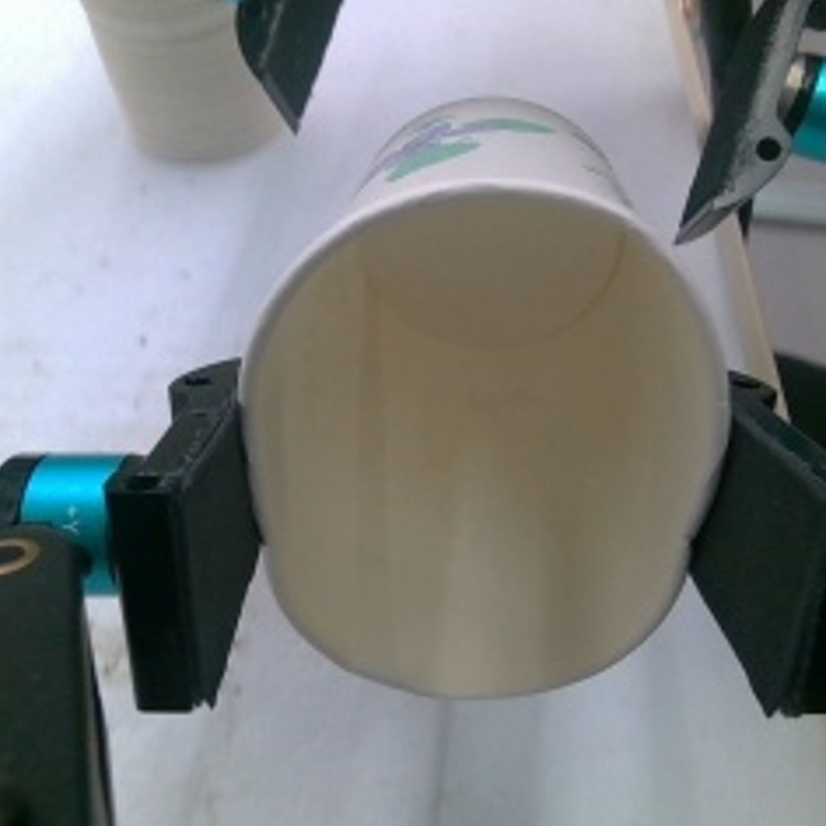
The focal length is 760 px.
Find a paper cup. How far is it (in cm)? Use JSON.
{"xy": [484, 369], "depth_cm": 13.8}
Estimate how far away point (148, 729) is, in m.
0.184
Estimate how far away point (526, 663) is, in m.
0.097
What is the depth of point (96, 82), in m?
0.362
